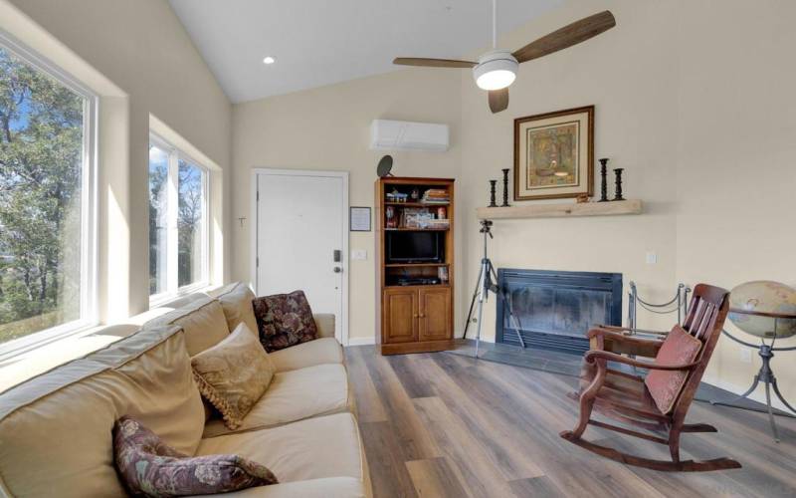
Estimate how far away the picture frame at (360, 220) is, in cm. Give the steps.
Opposite edges: (360, 206), (360, 232)
Actual size ≈ 31.0 cm
Size in pixels = 232 - 206 = 26 px
Focal length ≈ 370 px
Distance from the camera = focal length · actual size / size in pixels = 370 · 31.0 / 26 = 441.2 cm
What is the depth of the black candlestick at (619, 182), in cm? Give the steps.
Opposite edges: (618, 167), (619, 200)
Actual size ≈ 31.5 cm
Size in pixels = √((619 - 618)² + (200 - 167)²) = 33 px
Distance from the camera = focal length · actual size / size in pixels = 370 · 31.5 / 33 = 353.2 cm
